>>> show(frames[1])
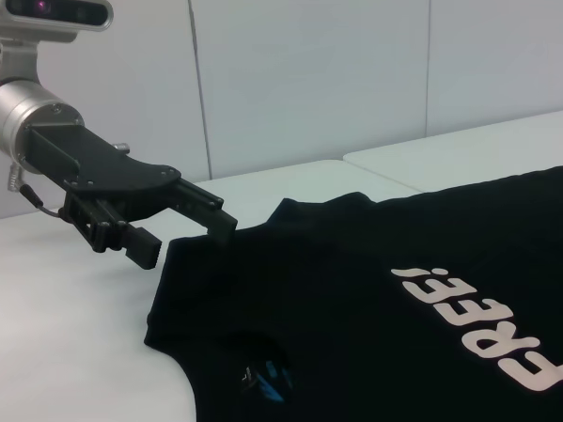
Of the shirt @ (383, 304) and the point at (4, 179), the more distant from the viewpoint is the point at (4, 179).
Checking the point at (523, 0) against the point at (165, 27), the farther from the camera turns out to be the point at (523, 0).
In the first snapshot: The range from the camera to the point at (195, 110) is 30.9 inches.
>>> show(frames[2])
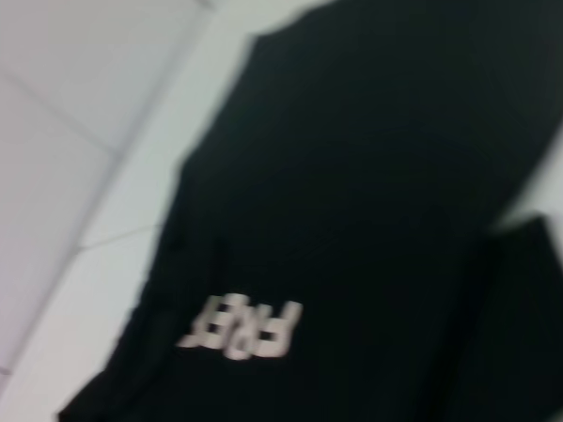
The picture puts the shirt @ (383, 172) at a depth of 18.6 inches.
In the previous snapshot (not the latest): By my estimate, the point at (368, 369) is 14.3 inches from the camera.
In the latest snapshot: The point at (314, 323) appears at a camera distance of 16.7 inches.
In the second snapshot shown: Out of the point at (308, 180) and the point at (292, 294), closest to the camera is the point at (292, 294).
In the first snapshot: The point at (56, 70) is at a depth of 27.5 inches.
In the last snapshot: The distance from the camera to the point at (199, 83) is 38.8 inches.
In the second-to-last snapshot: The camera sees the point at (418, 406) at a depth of 13.0 inches.
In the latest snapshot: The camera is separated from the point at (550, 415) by 10.5 inches.
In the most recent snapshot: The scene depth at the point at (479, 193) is 15.0 inches.
